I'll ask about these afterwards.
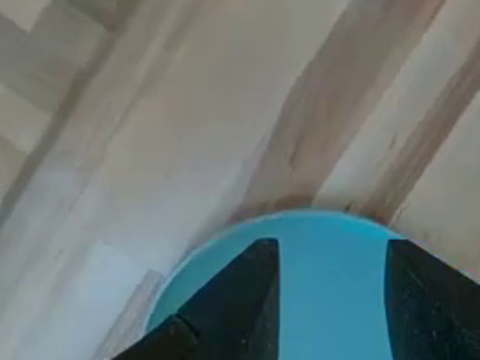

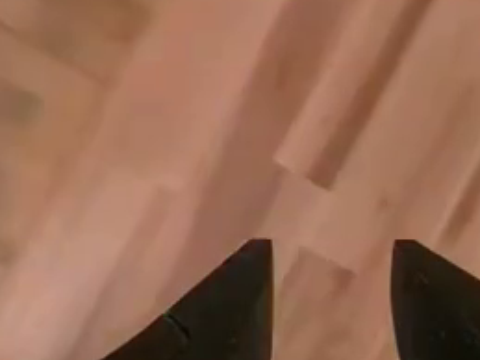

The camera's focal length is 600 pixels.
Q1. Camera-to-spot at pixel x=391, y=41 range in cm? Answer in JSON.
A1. {"estimate_cm": 39.1}

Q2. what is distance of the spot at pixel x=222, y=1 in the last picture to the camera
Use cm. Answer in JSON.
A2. {"estimate_cm": 36.9}

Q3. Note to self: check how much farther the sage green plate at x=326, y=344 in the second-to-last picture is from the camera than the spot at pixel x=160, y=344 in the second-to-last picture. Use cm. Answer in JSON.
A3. {"estimate_cm": 28.2}

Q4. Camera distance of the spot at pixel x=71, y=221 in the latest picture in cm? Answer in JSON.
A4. {"estimate_cm": 37.0}

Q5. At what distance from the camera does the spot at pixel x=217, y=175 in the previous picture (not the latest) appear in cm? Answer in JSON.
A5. {"estimate_cm": 33.6}

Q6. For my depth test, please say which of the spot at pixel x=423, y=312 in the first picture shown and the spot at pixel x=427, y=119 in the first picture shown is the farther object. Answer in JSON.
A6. {"estimate": "spot at pixel x=427, y=119 in the first picture shown"}

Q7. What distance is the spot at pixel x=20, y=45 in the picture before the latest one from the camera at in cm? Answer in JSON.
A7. {"estimate_cm": 16.0}

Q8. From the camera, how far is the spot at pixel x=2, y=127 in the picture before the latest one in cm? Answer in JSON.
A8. {"estimate_cm": 16.3}

